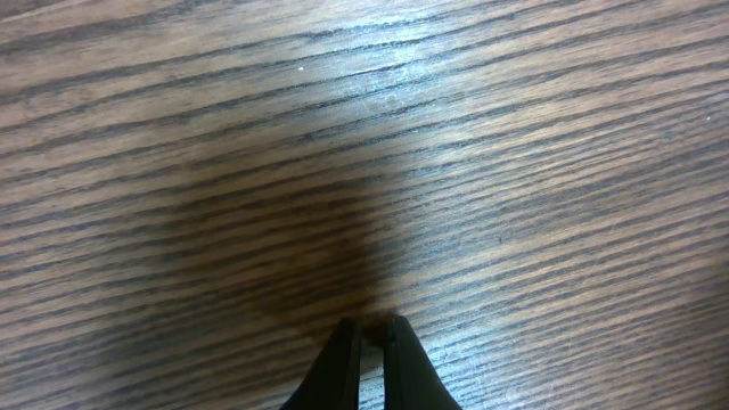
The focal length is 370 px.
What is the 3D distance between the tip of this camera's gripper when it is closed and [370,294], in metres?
0.011

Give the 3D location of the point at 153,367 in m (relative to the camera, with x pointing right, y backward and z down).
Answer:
(-0.054, -0.094, 0.041)

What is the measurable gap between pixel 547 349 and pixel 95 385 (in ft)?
0.395

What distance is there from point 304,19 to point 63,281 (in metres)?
0.085

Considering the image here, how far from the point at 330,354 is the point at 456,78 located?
6.9 cm

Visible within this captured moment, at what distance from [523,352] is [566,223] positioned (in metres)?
0.038

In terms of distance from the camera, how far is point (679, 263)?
103 mm

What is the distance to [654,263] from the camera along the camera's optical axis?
0.102m

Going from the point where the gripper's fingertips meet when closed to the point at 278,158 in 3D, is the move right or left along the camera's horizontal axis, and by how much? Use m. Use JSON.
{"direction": "left", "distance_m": 0.020}

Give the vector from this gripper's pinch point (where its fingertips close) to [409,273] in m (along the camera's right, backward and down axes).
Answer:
(0.012, -0.001, -0.016)

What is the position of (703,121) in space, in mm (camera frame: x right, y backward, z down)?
(89, -97, -22)

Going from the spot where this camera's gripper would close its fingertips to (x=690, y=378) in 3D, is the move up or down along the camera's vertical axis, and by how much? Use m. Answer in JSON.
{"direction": "down", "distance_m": 0.017}

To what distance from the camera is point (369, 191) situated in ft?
0.302

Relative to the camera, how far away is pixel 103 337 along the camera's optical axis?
9.1 cm

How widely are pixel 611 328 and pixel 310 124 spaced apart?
0.328 ft

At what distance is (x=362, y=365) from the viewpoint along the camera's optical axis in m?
0.098

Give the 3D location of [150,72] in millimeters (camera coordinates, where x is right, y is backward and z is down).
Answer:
(-49, -84, -30)

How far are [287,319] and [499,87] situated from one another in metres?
0.079

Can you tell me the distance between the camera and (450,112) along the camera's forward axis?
0.091 metres

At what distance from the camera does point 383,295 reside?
0.316ft

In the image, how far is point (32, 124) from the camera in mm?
83

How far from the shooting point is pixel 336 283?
9.5cm
